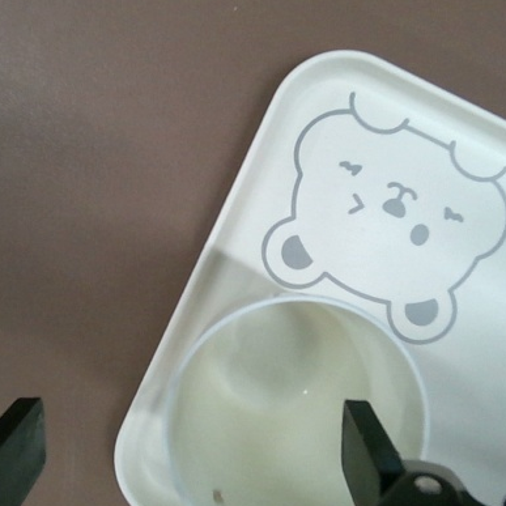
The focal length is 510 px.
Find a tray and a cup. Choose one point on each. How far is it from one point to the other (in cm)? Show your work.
Tray: at (387, 198), depth ≈ 22.5 cm
Cup: at (260, 390), depth ≈ 22.3 cm
Gap across the image ≈ 10.2 cm
Depth gap = 22.5 − 22.3 = 0.2 cm
Total distance = √(gap across the image² + depth gap²) = √(10.2² + 0.2²) = 10.2 cm
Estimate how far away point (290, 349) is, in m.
0.224
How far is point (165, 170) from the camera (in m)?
0.226
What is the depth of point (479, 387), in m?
0.229
